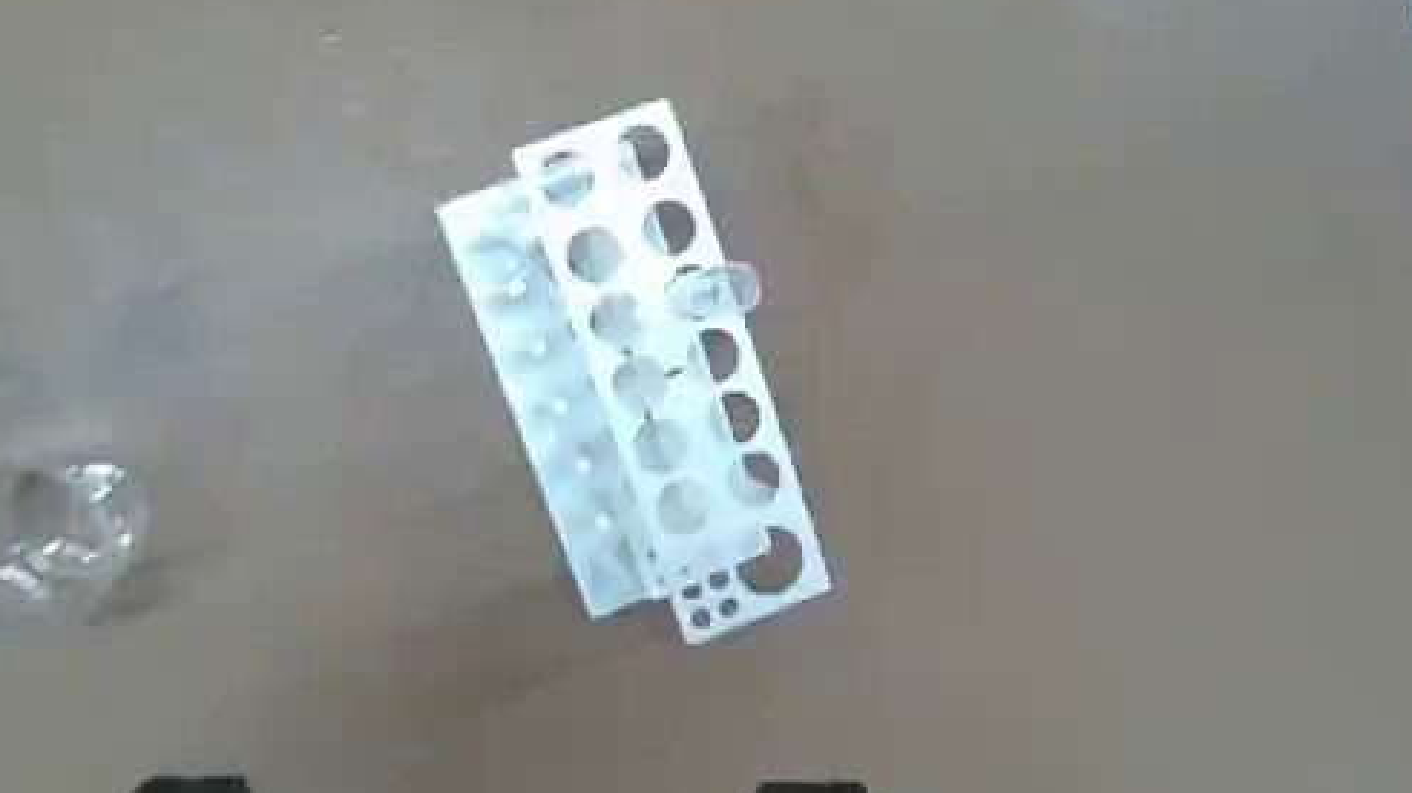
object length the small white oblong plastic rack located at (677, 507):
9 inches.
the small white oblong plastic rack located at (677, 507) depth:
19 inches.
